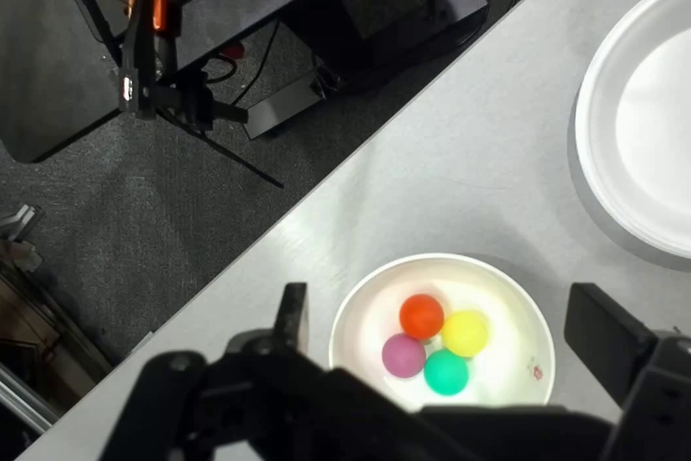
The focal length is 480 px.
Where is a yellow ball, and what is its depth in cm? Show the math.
Position in the image: (463, 329)
Endpoints: (441, 333), (487, 333)
Apparent size = 487 − 441 = 46 px
Actual size ≈ 3.9 cm
Depth = focal length × actual size ÷ apparent size = 480 × 3.9 ÷ 46 = 40.7 cm
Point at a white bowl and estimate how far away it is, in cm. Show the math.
Position in the image: (513, 367)
Endpoints: (330, 336), (546, 326)
Apparent size = √((546 − 330)² + (336 − 326)²) = 216 px
Actual size ≈ 17.8 cm
Depth = focal length × actual size ÷ apparent size = 480 × 17.8 ÷ 216 = 39.6 cm
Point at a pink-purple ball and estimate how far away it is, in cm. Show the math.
Position in the image: (402, 355)
Endpoints: (383, 347), (423, 366)
Apparent size = √((423 − 383)² + (366 − 347)²) = 44 px
Actual size ≈ 3.8 cm
Depth = focal length × actual size ÷ apparent size = 480 × 3.8 ÷ 44 = 41.5 cm
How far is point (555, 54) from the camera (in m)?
0.399
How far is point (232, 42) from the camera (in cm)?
40.5
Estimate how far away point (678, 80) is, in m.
0.381
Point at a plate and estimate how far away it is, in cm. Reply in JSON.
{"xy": [667, 107], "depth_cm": 38.6}
